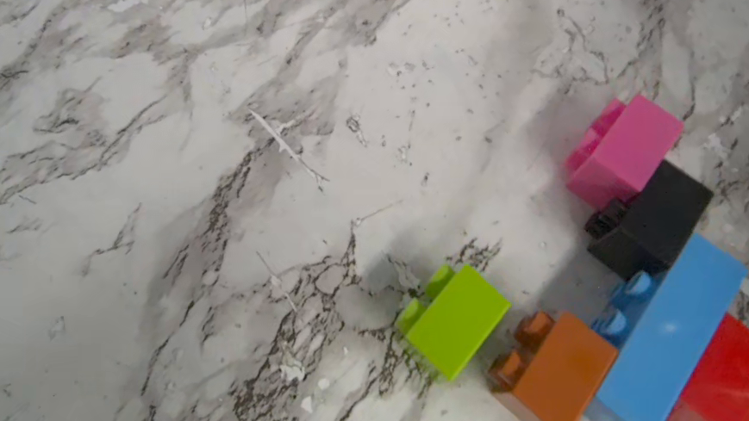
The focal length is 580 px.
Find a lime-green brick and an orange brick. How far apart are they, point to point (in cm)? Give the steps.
Lime-green brick: at (445, 322), depth ≈ 19.2 cm
Orange brick: at (548, 376), depth ≈ 18.3 cm
Gap in the image plane ≈ 3.3 cm
Depth gap = 19.2 - 18.3 = 0.9 cm
Straight-line distance = sqrt(gap in the image plane^2 + depth gap^2) = sqrt(3.3^2 + 0.9^2) = 3.4 cm
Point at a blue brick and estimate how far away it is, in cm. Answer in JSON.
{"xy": [663, 315], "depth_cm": 18.8}
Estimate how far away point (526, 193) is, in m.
0.24
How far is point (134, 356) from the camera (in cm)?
22.5
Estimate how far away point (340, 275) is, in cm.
23.1
